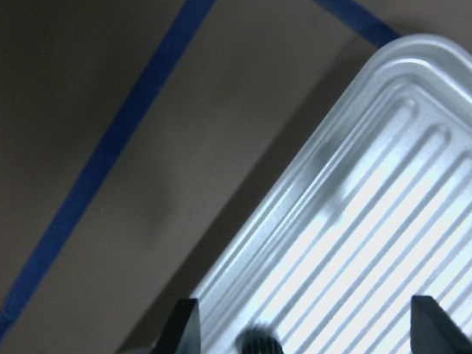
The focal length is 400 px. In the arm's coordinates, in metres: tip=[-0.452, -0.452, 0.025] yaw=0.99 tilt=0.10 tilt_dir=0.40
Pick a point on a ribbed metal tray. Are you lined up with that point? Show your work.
Ribbed metal tray: at (341, 131)
Going straight down, the gripper lands at: (292, 275)
Offset right in the picture ≈ 0.022 m
Offset up in the picture ≈ 0.068 m
Picture right, in the arm's axes = (cos(yaw), sin(yaw)) = (cos(0.99), sin(0.99)) = (0.549, 0.836)
Picture up, in the arm's axes = (-sin(yaw), cos(yaw)) = (-0.836, 0.549)
Move = offset right × picture right + offset up × picture up = 0.022 × (0.549, 0.836) + 0.068 × (-0.836, 0.549) = (-0.045, 0.056) m
Target = tip + move = (-0.452, -0.452) + (-0.045, 0.056) = (-0.497, -0.396) m
Length of the move = √((-0.045)² + 0.056²) = 0.072 m
Lined up (within 0.02 m)? 0.072 ≥ 0.02, so no
